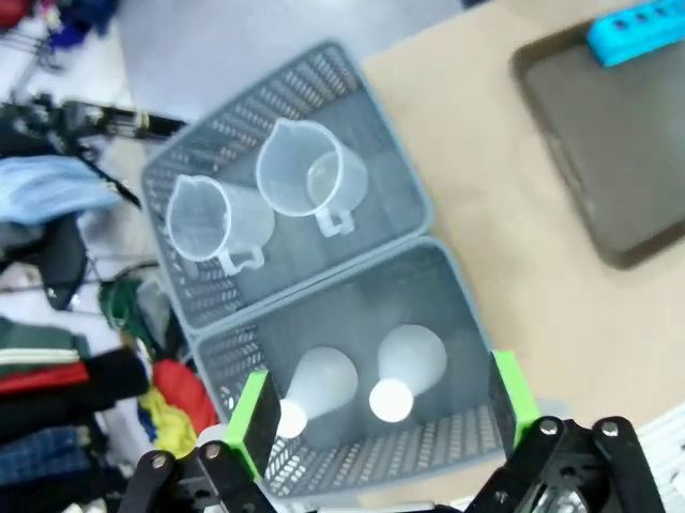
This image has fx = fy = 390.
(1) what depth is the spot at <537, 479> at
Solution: 74 millimetres
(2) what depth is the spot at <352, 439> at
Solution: 498 millimetres
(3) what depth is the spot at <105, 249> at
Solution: 1851 millimetres
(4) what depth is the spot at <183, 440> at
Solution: 1380 millimetres
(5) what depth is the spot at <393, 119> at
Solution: 462 millimetres
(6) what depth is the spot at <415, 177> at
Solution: 335 millimetres
